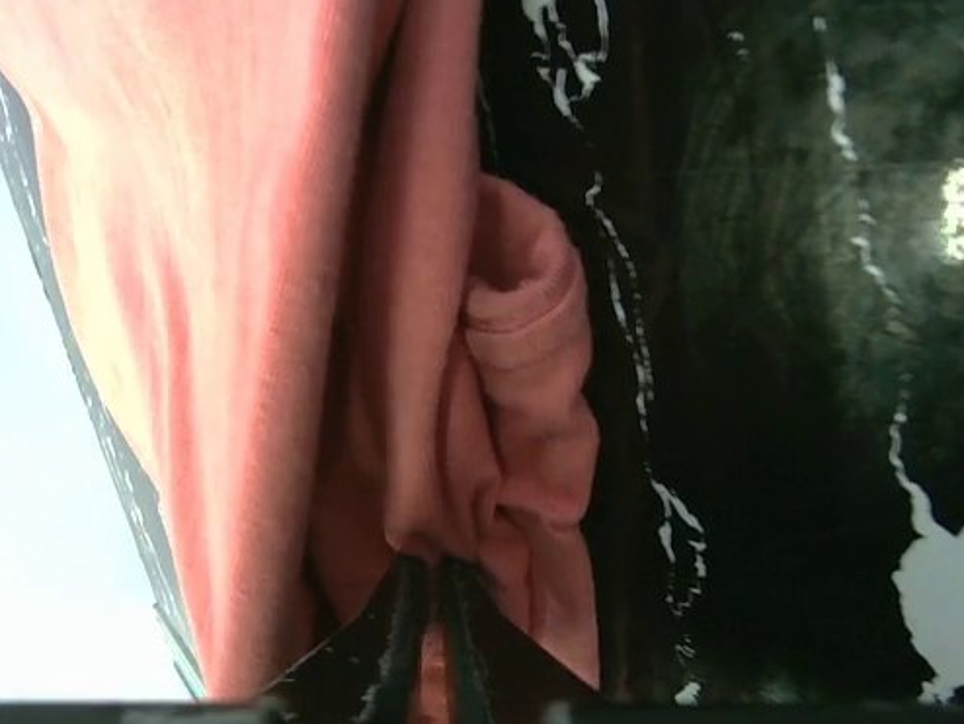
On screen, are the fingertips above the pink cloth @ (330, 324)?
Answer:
no
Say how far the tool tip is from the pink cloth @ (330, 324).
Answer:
about 0.060 m
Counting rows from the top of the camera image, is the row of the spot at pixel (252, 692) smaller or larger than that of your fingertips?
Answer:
larger
